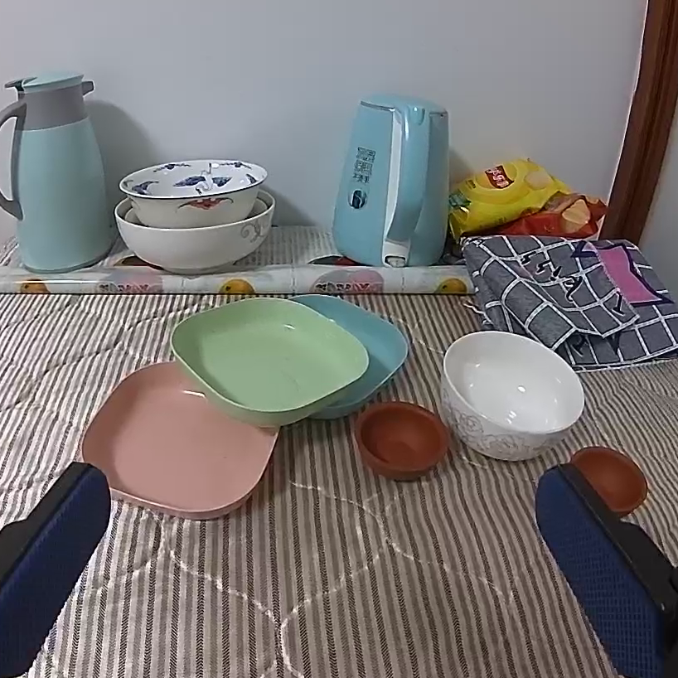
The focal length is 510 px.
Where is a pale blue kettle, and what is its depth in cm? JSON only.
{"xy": [389, 220], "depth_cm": 57.3}
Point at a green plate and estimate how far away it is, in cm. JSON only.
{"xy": [270, 361], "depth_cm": 43.1}
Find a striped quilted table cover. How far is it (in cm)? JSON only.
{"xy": [357, 646], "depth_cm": 26.2}
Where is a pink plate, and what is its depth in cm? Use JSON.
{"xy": [168, 451], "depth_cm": 37.3}
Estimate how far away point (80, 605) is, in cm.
26.2
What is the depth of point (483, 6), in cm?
58.6
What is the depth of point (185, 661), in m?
0.244
